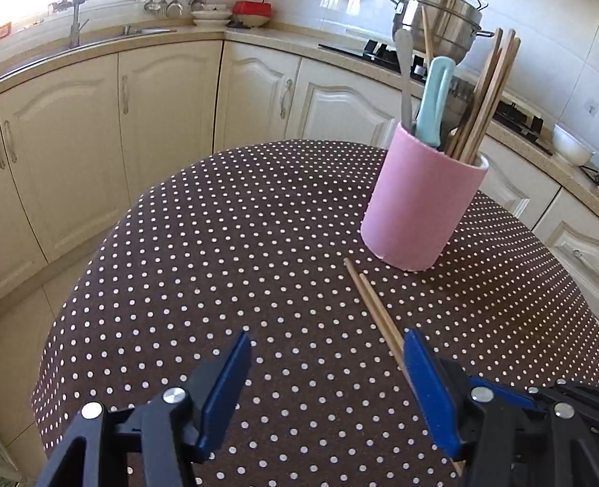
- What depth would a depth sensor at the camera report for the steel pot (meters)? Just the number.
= 0.648
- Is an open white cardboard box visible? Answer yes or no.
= No.
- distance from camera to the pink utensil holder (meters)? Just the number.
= 0.210
